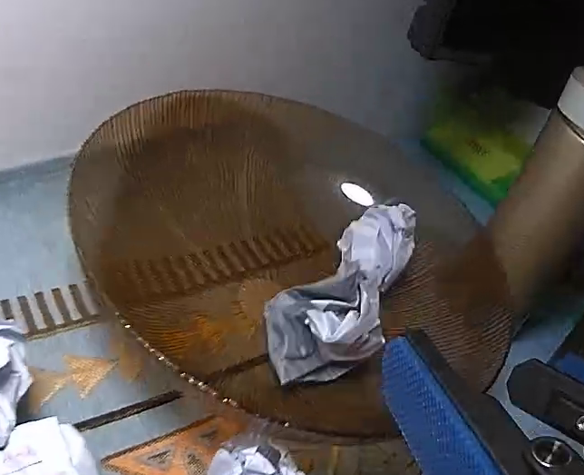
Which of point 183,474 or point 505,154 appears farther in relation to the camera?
point 505,154

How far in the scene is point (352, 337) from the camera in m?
0.292

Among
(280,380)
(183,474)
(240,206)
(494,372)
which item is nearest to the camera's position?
(183,474)

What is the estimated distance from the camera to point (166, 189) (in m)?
0.378

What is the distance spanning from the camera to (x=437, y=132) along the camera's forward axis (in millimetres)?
608

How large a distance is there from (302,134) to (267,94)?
0.134 feet

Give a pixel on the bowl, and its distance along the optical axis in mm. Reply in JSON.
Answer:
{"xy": [219, 208], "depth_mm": 396}

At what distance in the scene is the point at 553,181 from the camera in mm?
325

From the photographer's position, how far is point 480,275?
1.180 ft

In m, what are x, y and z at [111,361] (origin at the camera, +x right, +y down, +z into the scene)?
(-0.097, 0.070, 0.291)

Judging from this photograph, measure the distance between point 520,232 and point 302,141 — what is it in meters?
0.178

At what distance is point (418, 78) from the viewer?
1.773 feet

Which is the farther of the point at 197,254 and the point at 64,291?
the point at 197,254

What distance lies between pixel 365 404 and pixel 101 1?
27.5 cm

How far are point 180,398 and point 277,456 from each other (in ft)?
0.261

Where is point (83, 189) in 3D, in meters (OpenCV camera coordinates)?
(-0.115, -0.026, 0.292)

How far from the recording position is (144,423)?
0.273 m

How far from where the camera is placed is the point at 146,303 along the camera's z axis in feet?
1.034
